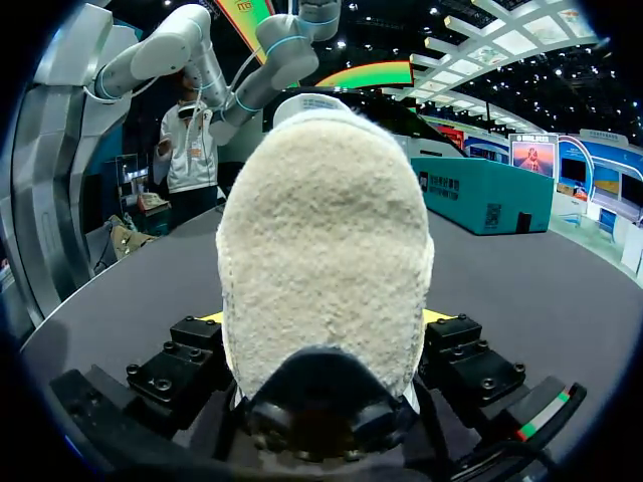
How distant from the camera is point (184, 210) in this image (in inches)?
43.32

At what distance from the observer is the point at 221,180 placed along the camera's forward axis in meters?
2.36

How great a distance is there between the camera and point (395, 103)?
2.27m

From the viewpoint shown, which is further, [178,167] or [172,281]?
[178,167]

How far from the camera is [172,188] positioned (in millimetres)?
1019

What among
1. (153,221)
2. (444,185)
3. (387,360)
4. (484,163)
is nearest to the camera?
(387,360)

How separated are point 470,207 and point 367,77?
231.66 inches

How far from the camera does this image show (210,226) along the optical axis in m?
0.41

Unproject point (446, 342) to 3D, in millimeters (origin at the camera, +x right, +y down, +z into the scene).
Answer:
(46, 43, 64)

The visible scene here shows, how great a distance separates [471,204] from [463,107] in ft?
27.10

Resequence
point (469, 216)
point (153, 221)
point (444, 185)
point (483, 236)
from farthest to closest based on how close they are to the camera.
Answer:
point (153, 221) > point (444, 185) > point (469, 216) > point (483, 236)

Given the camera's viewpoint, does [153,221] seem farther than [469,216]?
Yes

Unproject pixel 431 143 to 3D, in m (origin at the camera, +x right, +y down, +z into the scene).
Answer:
(1.360, -1.134, 2.347)

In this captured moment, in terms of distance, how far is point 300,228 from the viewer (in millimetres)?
54

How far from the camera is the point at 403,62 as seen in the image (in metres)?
4.38

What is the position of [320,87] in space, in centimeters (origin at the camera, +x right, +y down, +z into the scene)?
(-6.1, -173.8, 217.3)

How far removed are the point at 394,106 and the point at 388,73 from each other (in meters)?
3.65

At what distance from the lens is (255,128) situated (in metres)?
2.21

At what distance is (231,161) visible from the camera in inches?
90.82

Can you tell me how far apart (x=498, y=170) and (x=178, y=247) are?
57.4cm

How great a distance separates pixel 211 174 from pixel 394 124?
2.21 meters

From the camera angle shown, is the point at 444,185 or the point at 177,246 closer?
the point at 177,246

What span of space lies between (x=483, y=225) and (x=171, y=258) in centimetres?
52.5
